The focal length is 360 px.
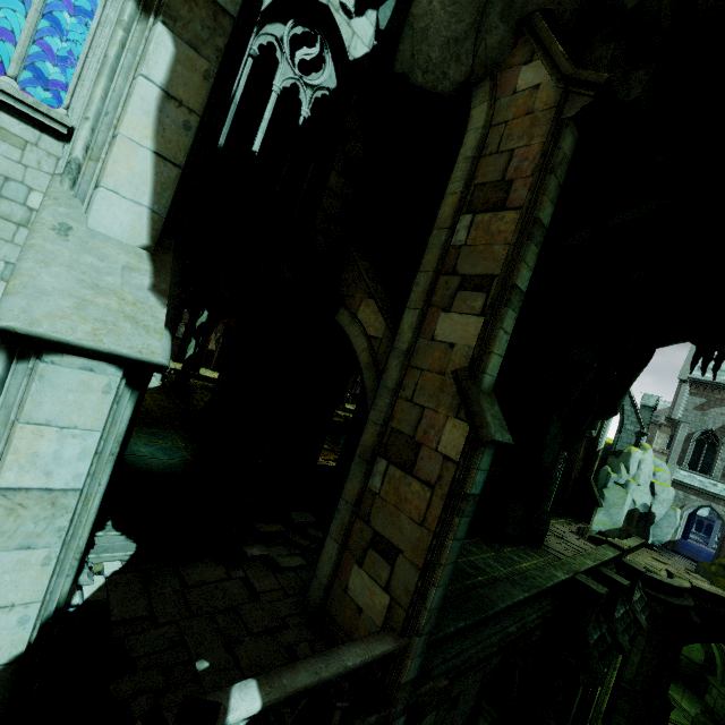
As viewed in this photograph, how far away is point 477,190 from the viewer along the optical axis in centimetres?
749

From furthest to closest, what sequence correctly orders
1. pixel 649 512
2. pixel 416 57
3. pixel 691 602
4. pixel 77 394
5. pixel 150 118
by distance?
pixel 649 512 > pixel 691 602 > pixel 416 57 > pixel 150 118 > pixel 77 394

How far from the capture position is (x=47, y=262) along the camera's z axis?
2.29 metres

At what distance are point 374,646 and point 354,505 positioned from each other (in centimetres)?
243

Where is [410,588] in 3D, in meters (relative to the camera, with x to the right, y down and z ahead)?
(0.84, 3.94, 6.32)

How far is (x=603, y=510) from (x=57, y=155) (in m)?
40.0

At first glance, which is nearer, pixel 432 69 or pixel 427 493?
pixel 427 493

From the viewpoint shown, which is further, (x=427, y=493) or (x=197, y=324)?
(x=197, y=324)

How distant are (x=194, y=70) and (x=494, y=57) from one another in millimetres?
7863

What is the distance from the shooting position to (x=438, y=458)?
657 centimetres

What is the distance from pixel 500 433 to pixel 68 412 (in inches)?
229

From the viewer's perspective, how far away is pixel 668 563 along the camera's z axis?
28375 millimetres

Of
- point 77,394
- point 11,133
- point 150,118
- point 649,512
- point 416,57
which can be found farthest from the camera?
point 649,512

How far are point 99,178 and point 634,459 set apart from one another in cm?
4043

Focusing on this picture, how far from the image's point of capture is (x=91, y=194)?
2.62 m

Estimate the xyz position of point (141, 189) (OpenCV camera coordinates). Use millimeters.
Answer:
(-1678, -1309, 2746)

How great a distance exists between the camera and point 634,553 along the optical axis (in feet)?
91.8

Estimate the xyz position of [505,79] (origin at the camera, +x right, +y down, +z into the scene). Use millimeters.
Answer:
(3047, -6009, 7707)

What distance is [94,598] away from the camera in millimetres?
6285

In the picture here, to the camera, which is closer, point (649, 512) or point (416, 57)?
point (416, 57)

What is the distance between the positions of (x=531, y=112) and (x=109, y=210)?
7712 mm

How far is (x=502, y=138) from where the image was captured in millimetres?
7375

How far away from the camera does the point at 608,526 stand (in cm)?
3077
